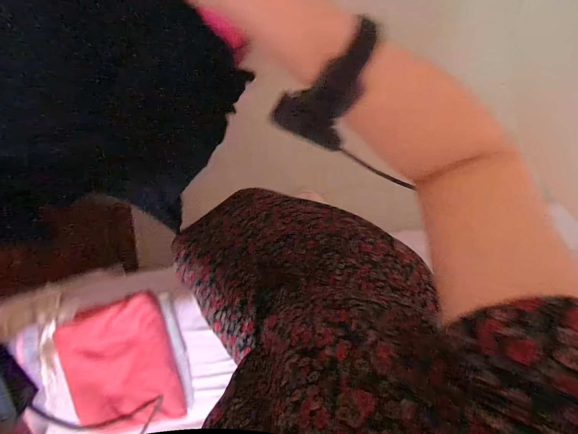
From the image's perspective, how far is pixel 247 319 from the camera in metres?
0.561

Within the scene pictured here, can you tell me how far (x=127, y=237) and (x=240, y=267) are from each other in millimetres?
822

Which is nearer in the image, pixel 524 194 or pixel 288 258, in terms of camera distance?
pixel 524 194

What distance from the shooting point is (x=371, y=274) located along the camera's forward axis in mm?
473

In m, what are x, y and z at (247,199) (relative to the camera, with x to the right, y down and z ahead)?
(-0.104, -0.042, 0.719)

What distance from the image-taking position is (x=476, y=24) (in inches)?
54.17

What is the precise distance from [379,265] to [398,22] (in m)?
1.559

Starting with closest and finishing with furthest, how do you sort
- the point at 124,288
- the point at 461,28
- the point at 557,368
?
the point at 557,368 < the point at 124,288 < the point at 461,28

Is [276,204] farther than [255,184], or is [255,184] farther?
[255,184]

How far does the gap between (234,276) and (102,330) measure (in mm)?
329

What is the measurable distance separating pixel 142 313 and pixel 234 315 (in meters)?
0.224

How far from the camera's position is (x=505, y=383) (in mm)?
139

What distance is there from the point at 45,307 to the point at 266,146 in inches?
32.59

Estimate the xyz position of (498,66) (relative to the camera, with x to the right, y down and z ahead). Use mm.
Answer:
(724, -521, 988)

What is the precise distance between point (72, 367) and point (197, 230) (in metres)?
0.408

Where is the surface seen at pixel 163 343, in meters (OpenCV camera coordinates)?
(-0.282, 0.284, 0.651)

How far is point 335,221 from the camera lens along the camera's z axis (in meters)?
0.577

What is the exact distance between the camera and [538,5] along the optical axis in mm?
868

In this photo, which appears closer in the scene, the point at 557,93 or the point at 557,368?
the point at 557,368

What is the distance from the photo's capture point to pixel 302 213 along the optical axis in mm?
624

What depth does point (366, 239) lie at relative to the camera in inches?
21.12

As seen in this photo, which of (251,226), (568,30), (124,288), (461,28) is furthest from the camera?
(461,28)

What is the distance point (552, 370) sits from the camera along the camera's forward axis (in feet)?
0.424
